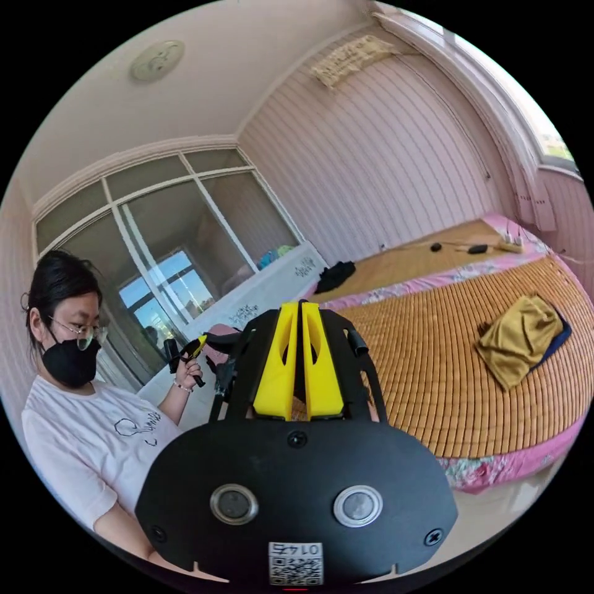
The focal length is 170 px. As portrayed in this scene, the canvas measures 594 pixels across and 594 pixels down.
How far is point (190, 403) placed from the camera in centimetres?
111.3

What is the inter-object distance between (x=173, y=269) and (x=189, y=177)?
1018 mm

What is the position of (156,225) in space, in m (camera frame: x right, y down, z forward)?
(-1.254, -0.690, 1.155)

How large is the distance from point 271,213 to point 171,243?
1420 mm

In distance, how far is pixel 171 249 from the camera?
1255 mm

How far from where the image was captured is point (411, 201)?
134.1 cm

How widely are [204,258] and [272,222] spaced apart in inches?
44.98

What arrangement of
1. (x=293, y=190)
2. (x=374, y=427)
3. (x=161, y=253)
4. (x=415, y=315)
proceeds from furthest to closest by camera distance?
(x=293, y=190)
(x=161, y=253)
(x=415, y=315)
(x=374, y=427)

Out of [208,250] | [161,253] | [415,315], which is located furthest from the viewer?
[208,250]

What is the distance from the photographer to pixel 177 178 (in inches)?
48.07

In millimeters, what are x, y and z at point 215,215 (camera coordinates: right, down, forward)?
(-859, -924, 1574)

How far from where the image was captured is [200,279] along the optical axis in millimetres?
1429

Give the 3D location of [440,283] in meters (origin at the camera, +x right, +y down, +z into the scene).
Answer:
(0.819, -0.110, 0.786)

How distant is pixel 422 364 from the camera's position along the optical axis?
516 mm

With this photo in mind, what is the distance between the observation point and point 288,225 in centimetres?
228.5

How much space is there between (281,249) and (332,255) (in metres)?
0.680

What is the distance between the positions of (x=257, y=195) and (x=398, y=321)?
88.40 inches

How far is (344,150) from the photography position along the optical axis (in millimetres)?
1377

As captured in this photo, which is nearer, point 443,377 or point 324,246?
point 443,377

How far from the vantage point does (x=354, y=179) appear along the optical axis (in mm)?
1527

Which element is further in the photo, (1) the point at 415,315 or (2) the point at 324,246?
(2) the point at 324,246

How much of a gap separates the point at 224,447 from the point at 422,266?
1402 millimetres
